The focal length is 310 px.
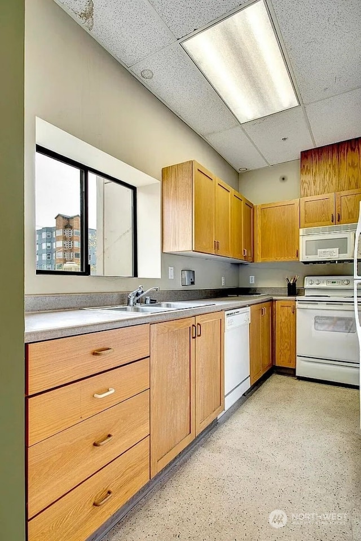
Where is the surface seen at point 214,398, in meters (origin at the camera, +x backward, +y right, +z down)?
(-2.13, 0.23, 0.89)

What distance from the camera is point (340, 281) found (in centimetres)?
346

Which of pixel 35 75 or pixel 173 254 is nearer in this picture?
pixel 35 75

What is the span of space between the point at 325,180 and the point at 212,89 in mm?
1906

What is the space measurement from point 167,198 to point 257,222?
1.73m

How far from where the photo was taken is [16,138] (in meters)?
0.53

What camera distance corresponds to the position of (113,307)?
203 cm

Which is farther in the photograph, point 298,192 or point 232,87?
point 298,192

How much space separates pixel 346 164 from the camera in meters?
3.50

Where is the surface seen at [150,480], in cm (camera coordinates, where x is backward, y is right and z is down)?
(-154, -15, 105)

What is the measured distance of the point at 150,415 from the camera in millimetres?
1504

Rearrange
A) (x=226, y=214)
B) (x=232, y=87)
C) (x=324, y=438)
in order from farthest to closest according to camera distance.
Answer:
(x=226, y=214) > (x=232, y=87) > (x=324, y=438)

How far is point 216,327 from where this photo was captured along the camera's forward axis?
217 centimetres

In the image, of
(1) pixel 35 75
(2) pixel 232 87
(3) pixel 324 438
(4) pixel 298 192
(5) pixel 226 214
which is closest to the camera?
(1) pixel 35 75

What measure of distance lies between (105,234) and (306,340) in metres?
2.43

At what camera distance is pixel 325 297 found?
323 cm

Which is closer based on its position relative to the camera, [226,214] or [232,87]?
[232,87]

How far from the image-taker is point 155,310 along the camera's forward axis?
7.13 feet

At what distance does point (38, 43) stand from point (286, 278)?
347 cm

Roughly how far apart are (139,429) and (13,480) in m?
0.99

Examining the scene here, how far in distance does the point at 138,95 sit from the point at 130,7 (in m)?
0.67

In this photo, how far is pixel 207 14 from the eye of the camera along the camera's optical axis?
1.81 m

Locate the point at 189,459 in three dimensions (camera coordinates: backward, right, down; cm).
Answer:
(-183, 5, 112)
